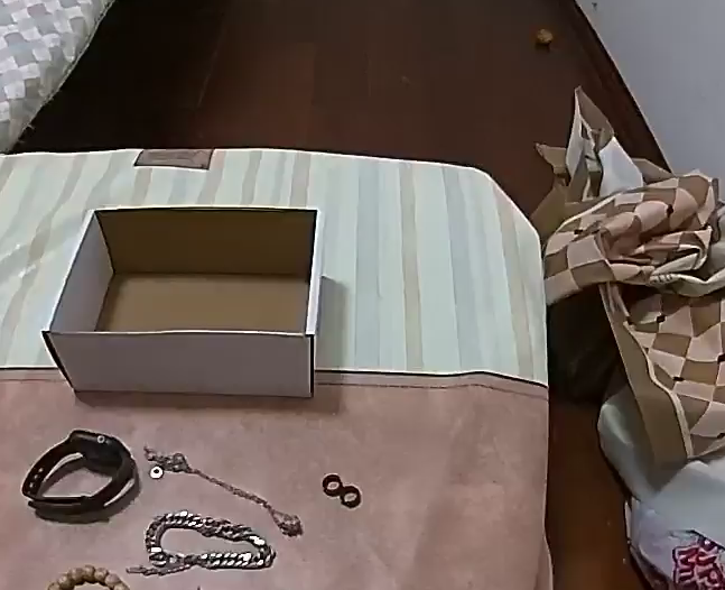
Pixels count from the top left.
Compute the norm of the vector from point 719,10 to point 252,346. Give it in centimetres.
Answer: 117.3 centimetres.
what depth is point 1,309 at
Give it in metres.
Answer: 0.528 metres.
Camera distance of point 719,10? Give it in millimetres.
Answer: 1125 millimetres.
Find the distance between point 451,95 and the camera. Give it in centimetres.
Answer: 161.5 centimetres.
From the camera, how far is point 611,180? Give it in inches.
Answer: 42.3 inches.
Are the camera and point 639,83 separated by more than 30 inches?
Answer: Yes.
